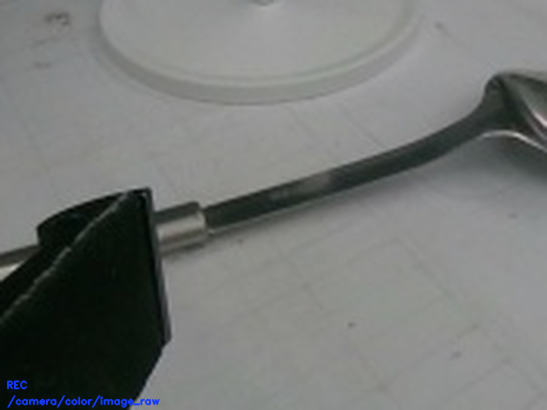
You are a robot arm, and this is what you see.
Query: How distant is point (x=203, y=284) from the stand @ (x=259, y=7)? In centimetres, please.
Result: Just about 22.2 cm.
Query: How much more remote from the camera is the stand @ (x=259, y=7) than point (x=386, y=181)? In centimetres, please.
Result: Looks like 11.7 cm.
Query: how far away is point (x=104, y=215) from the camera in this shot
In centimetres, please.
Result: Looks like 8.3 cm.
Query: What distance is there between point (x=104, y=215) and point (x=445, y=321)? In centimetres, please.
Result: The distance is about 21.2 cm.
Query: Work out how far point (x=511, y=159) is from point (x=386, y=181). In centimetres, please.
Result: Around 6.7 cm.
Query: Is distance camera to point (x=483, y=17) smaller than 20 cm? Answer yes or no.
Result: no
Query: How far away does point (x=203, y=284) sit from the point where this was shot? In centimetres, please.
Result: I'd say 30.0 cm.
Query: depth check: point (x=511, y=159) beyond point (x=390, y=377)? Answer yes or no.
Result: yes
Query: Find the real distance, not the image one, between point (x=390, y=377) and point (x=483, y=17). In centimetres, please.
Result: They're about 28.6 cm apart.
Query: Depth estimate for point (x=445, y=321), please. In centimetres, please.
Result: Its depth is about 26.9 cm.
